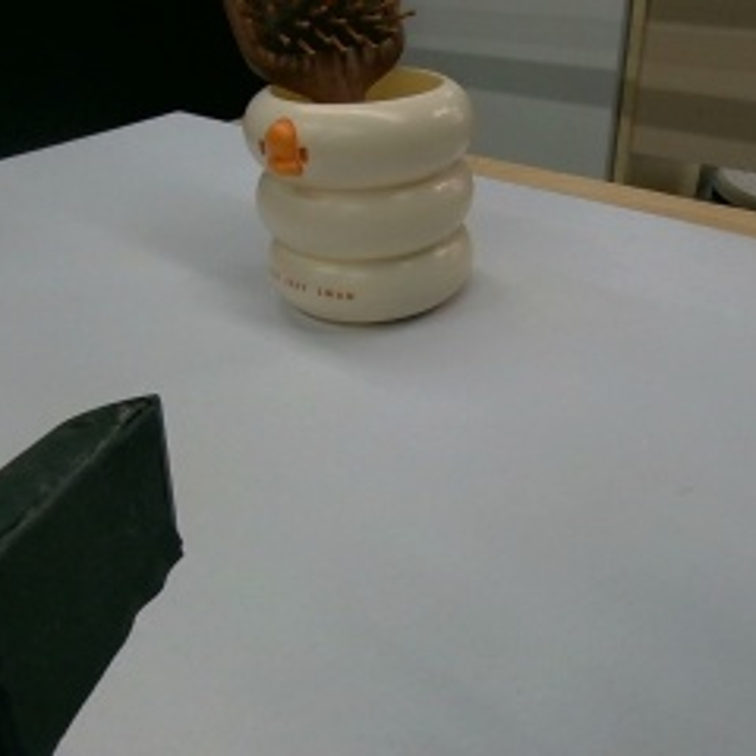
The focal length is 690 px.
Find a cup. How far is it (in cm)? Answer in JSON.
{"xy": [363, 196], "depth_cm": 28.9}
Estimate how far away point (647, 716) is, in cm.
16.7
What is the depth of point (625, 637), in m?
0.18
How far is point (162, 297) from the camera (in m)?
0.35
